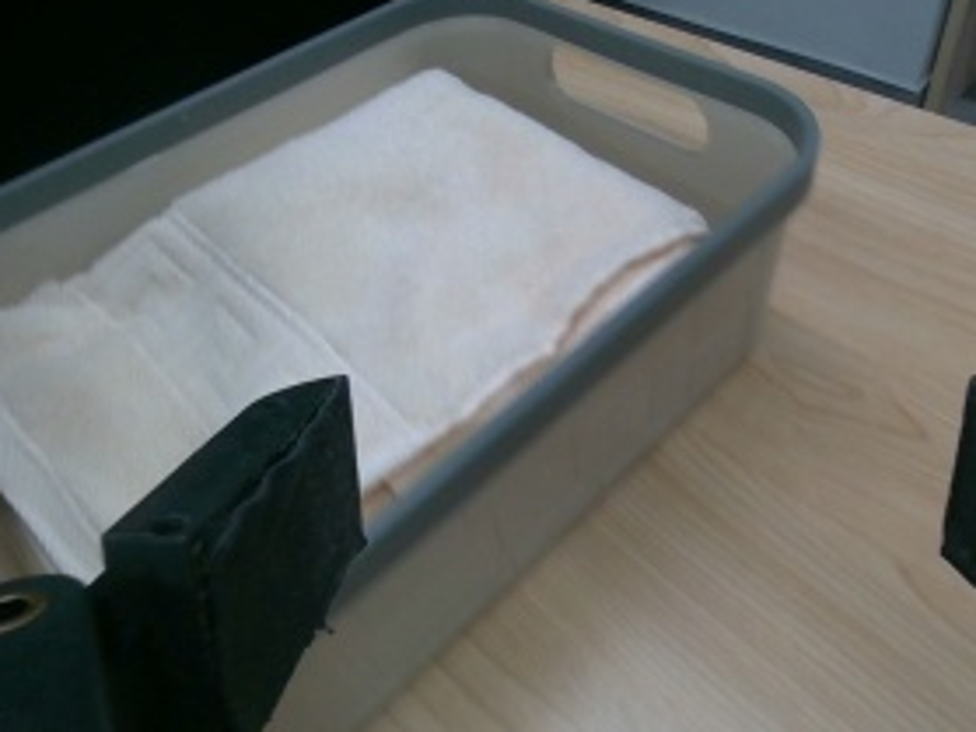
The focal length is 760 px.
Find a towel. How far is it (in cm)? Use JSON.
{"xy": [404, 253], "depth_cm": 24.9}
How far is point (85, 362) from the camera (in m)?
0.23
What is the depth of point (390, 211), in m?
0.26
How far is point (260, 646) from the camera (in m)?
0.07
